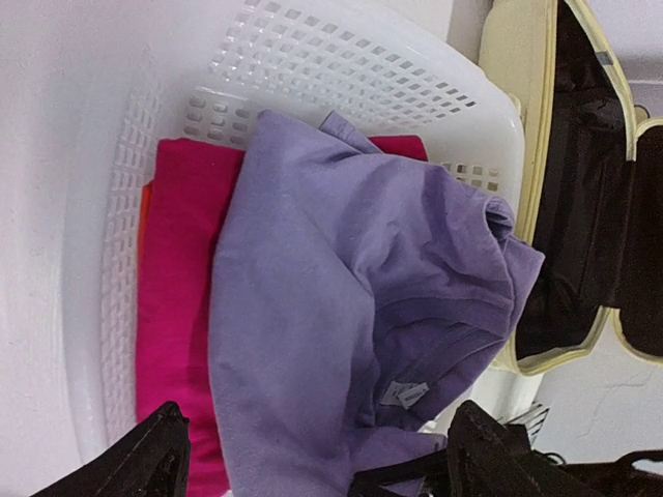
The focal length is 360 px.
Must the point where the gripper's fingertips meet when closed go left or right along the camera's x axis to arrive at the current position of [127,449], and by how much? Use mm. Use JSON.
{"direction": "left", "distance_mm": 44}

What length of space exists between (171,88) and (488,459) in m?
0.21

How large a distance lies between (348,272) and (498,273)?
0.321ft

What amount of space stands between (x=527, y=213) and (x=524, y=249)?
3.7 centimetres

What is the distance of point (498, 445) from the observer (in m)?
0.07

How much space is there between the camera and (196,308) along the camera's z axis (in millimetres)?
181

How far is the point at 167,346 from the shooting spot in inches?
6.84

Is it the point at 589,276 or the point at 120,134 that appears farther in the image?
the point at 589,276

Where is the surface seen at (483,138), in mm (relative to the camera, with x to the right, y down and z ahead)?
(119, -78, 238)

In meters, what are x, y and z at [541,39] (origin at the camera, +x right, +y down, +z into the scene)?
(0.186, -0.174, 0.228)

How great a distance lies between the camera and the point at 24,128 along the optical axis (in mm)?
158

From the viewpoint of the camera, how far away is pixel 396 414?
25.3 centimetres

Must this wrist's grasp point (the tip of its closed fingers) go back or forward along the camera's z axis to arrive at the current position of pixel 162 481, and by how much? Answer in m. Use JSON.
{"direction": "back", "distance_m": 0.018}

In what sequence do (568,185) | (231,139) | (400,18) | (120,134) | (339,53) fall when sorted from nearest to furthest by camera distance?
(120,134)
(400,18)
(339,53)
(231,139)
(568,185)

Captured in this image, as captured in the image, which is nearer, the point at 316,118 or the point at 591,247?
the point at 316,118

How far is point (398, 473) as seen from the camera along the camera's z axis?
7.30 inches

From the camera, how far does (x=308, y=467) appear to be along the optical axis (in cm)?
18.0

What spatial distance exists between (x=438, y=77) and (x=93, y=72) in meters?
0.22

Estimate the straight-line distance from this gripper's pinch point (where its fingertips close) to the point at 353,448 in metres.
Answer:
0.14

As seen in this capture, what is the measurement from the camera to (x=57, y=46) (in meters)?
0.16

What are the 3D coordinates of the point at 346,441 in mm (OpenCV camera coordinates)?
(15, 130, 208)

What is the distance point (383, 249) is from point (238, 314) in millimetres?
105

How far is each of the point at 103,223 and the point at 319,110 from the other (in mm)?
166

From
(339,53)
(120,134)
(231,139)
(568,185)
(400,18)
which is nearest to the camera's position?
(120,134)

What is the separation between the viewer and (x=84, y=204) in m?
0.11

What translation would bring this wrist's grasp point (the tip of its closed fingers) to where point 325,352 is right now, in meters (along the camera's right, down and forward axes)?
(0.002, 0.009, 0.100)
